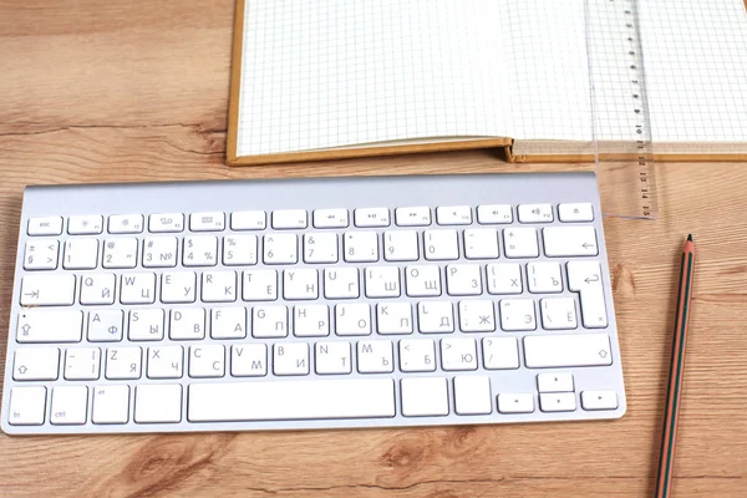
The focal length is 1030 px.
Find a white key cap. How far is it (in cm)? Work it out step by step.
Pixel: (291, 399)
Endpoints: (187, 401), (394, 396)
Size in pixels = √((394 - 187)² + (401 - 396)²) = 207 px
Physical size ≈ 9.3 cm
Distance from the camera = focal length · physical size / size in pixels = 1030 · 9.3 / 207 = 46.3 cm
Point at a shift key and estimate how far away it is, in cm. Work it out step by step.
Pixel: (567, 350)
Endpoints: (524, 351), (611, 350)
Size in pixels = √((611 - 524)² + (351 - 350)²) = 87 px
Physical size ≈ 4.0 cm
Distance from the camera = focal length · physical size / size in pixels = 1030 · 4.0 / 87 = 47.4 cm
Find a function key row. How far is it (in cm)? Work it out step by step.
Pixel: (301, 218)
Endpoints: (28, 228), (590, 213)
Size in pixels = √((590 - 28)² + (228 - 213)²) = 562 px
Physical size ≈ 26.9 cm
Distance from the camera = focal length · physical size / size in pixels = 1030 · 26.9 / 562 = 49.3 cm
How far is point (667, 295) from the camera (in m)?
0.493
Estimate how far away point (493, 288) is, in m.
0.480
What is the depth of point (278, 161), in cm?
51.7
